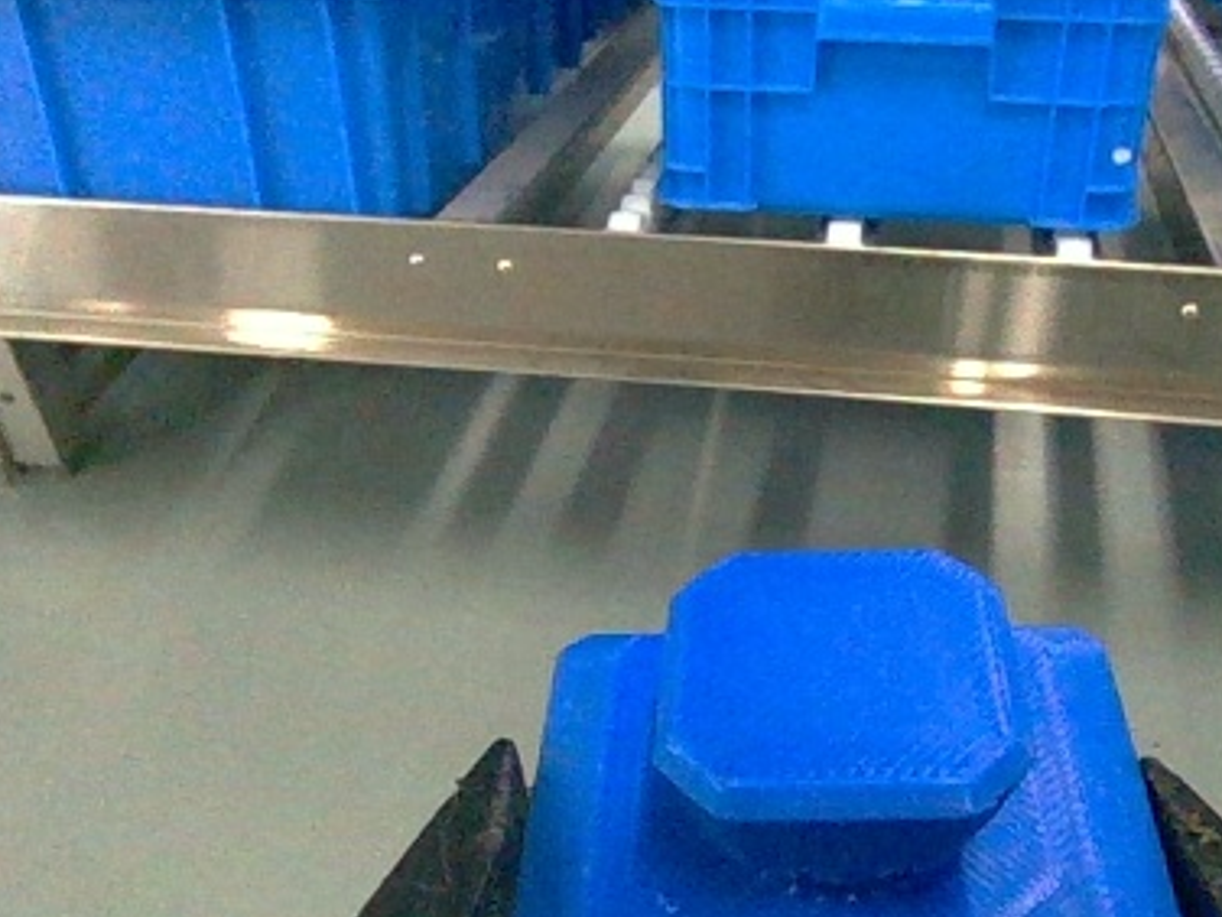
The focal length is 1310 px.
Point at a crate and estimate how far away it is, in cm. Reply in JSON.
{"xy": [892, 47], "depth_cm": 78.3}
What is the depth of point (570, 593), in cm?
107.6
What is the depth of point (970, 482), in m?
1.172
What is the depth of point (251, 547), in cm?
113.2
